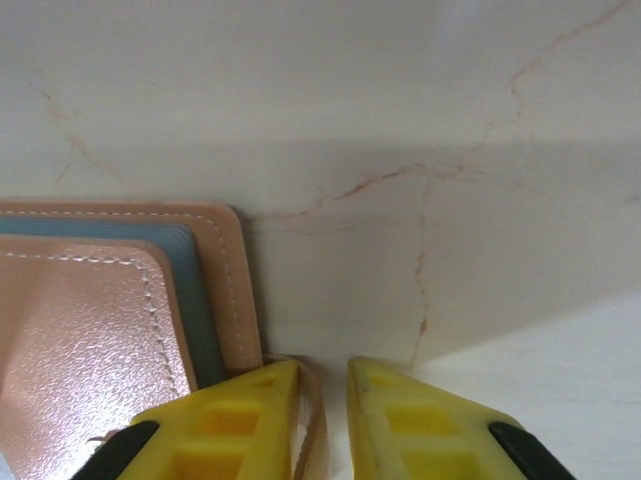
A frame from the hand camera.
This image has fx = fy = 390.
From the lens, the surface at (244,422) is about 7.2 cm away.
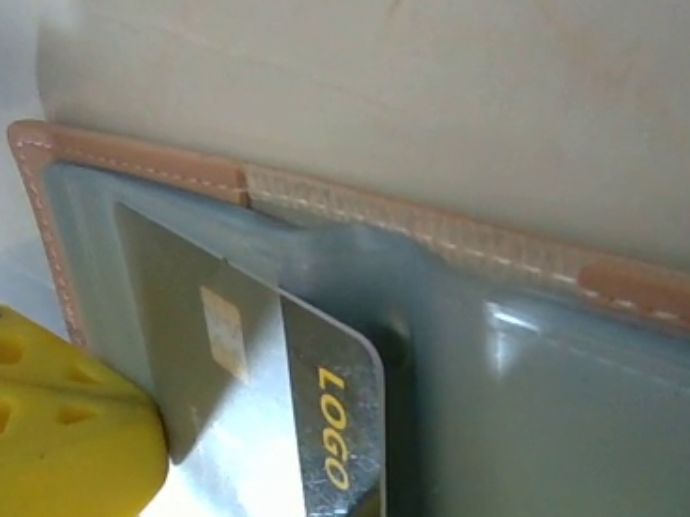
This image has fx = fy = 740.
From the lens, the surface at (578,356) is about 6.1 cm away.
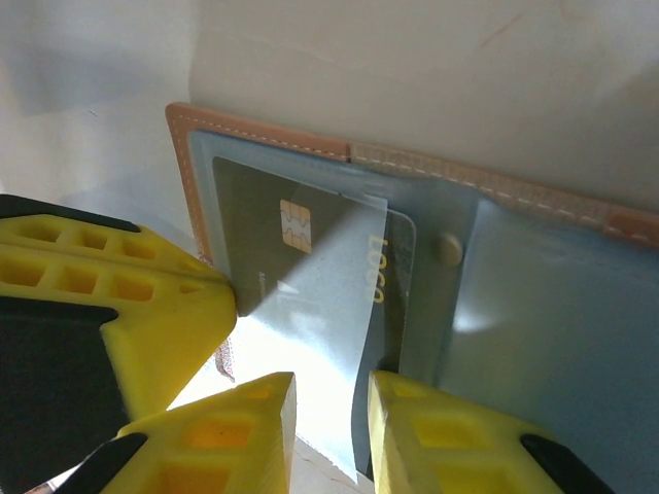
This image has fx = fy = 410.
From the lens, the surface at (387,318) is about 8.6 cm away.
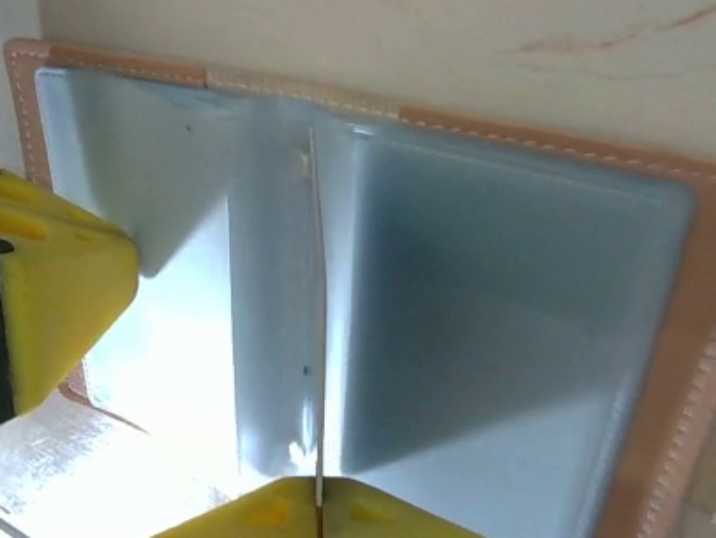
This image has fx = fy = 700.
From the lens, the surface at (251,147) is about 13.3 cm away.
